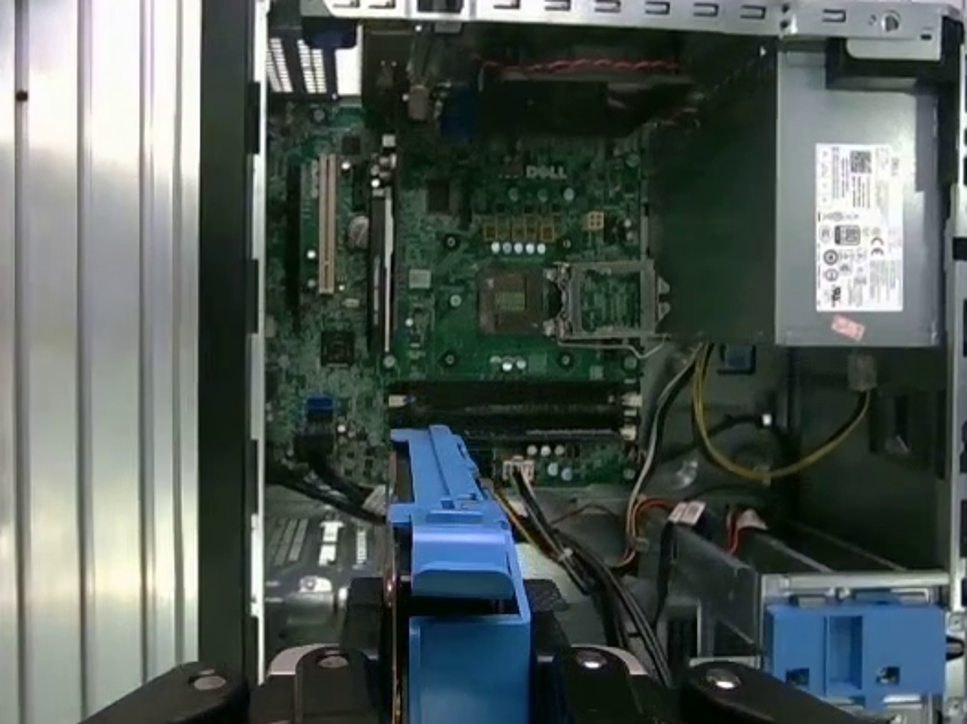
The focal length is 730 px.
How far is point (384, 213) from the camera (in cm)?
39.4
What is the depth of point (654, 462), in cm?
46.8
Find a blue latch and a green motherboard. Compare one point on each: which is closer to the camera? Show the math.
Blue latch: at (868, 649), depth ~ 32.3 cm
Green motherboard: at (512, 286), depth ~ 46.8 cm
Depths: 32.3 < 46.8
Answer: blue latch
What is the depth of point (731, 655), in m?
0.35
